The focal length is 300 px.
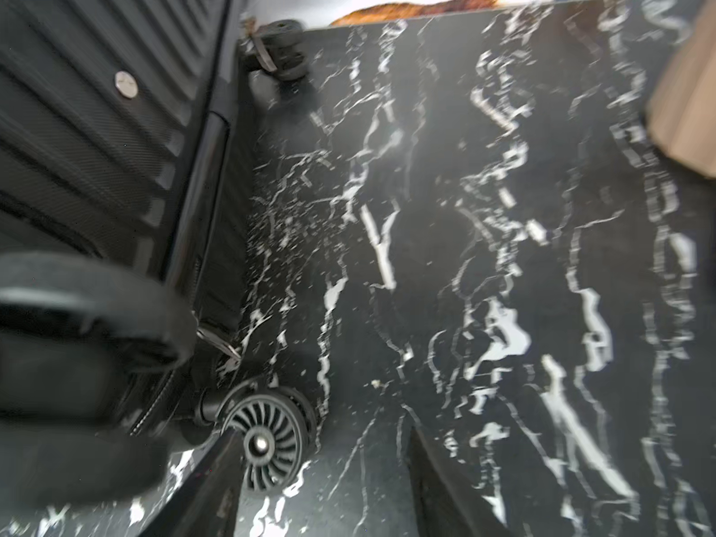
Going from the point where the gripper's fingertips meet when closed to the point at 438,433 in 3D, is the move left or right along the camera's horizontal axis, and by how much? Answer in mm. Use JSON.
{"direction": "right", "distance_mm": 60}

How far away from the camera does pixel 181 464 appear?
0.670ft

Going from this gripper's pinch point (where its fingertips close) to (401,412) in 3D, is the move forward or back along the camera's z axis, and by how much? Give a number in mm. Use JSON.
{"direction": "forward", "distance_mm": 111}

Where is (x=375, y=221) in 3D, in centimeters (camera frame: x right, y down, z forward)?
(1.3, -3.9, 26.9)

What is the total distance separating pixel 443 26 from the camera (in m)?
0.367

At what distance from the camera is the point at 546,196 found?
0.258 m

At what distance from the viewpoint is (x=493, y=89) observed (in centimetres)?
31.4

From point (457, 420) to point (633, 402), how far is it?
101 millimetres

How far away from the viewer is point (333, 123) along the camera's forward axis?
1.074 feet

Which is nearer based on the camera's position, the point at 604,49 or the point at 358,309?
the point at 358,309

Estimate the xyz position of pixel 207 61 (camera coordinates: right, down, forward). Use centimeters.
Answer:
(-10.6, -13.5, 20.2)

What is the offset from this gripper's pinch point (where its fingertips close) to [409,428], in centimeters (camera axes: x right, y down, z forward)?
(4.2, 4.6, 10.7)

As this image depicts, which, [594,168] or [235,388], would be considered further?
[594,168]

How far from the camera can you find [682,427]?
7.41 inches

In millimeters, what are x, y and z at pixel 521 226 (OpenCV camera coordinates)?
(126, -30, 250)

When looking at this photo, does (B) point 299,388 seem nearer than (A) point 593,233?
Yes

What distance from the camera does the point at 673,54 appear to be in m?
0.300

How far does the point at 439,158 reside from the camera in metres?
0.289

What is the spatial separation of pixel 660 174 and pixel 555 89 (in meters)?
0.112

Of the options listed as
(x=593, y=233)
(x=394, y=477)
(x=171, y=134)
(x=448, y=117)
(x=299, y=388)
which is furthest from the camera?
(x=448, y=117)

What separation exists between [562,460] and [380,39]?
422mm

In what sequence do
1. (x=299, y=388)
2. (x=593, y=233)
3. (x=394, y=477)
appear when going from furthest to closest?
(x=593, y=233)
(x=299, y=388)
(x=394, y=477)

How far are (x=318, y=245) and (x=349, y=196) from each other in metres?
0.054

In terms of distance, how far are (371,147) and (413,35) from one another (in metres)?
0.168

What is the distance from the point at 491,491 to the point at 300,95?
1.268 feet

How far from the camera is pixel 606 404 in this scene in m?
0.196

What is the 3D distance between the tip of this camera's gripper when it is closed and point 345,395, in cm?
12.3
